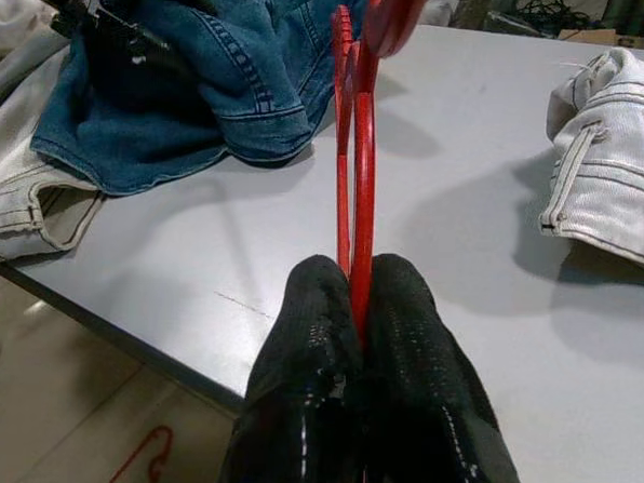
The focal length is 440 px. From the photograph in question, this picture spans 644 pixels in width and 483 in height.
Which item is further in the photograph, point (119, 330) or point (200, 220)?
point (200, 220)

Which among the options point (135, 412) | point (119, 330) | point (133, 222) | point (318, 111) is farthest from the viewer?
point (135, 412)

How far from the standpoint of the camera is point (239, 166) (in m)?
0.33

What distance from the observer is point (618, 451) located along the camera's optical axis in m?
0.16

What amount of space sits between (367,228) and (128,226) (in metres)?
0.24

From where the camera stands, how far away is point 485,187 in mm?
302

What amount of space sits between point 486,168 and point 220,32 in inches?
8.30

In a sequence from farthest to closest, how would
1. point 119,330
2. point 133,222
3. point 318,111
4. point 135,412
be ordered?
point 135,412
point 318,111
point 133,222
point 119,330

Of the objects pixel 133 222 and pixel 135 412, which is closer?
pixel 133 222

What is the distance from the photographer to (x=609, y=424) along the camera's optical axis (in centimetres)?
16.7

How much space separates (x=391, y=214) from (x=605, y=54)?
0.454ft

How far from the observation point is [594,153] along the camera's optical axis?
19.2cm

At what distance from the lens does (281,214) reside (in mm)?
282

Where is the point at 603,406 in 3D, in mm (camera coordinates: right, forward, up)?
(112, 173, -66)

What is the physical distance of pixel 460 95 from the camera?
0.44m

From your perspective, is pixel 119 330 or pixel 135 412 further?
pixel 135 412

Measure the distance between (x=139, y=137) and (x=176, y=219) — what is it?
0.254ft

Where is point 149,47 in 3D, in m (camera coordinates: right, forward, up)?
(-0.115, 0.287, 0.130)

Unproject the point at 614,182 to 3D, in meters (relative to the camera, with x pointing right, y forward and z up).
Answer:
(0.125, 0.186, 0.025)

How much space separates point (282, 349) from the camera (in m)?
0.06

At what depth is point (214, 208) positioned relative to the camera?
28.9 cm

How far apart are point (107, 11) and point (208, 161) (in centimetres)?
11.4

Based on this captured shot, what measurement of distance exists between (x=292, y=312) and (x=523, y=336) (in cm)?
16.5
